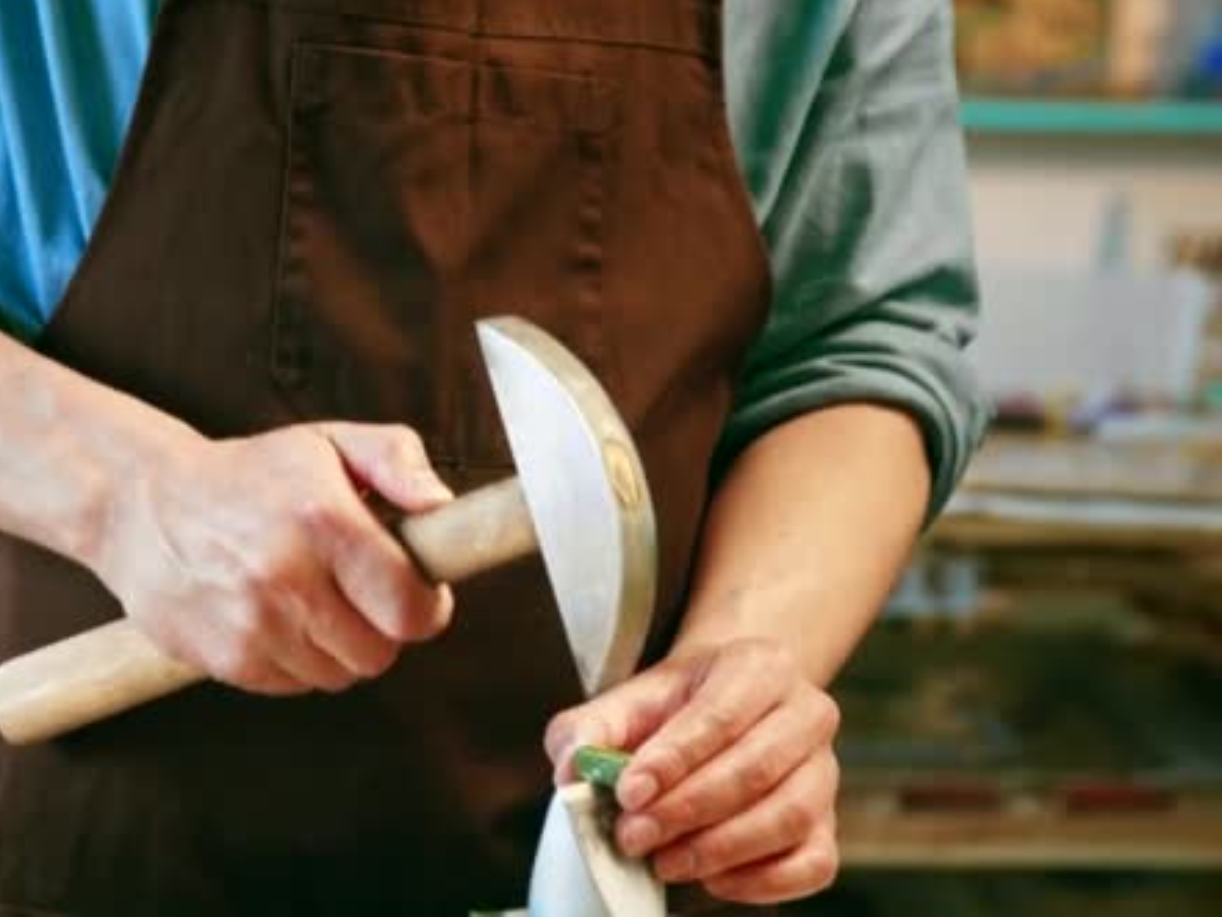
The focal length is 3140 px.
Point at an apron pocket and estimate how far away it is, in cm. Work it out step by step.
Location: (430, 234)
Endpoints: (369, 416), (486, 67)
Span in the image = sqrt((486 - 369)**2 + (416 - 67)**2) = 368 px
True span ~ 17.0 cm
Depth = focal length * true span / span in the image = 3140 * 17.0 / 368 = 145.1 cm
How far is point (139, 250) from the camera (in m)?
1.44
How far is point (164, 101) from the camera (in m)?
1.43
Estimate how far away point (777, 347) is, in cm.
159.9
